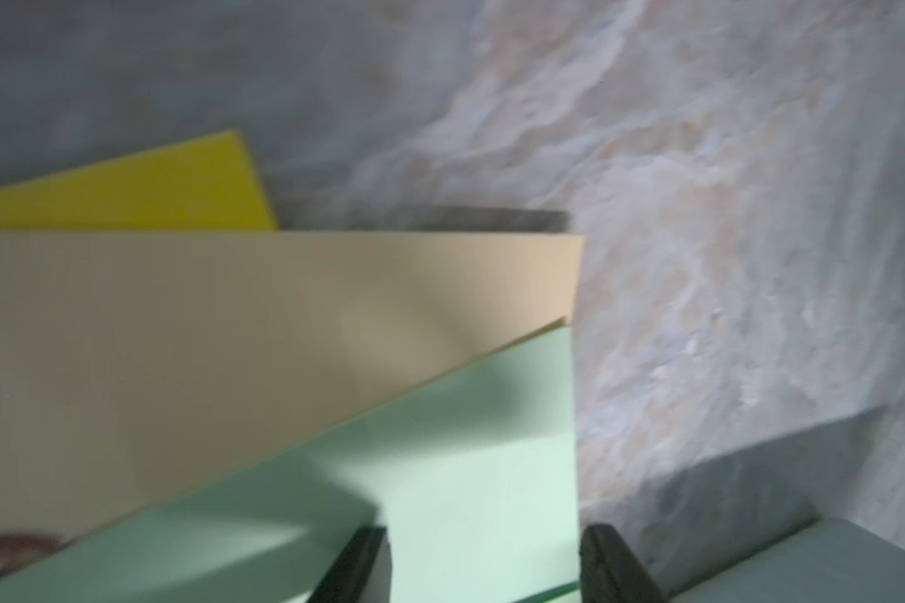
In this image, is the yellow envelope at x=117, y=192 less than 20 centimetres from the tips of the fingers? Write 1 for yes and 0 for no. 1
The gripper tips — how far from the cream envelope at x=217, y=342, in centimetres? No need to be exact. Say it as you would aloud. Seven centimetres
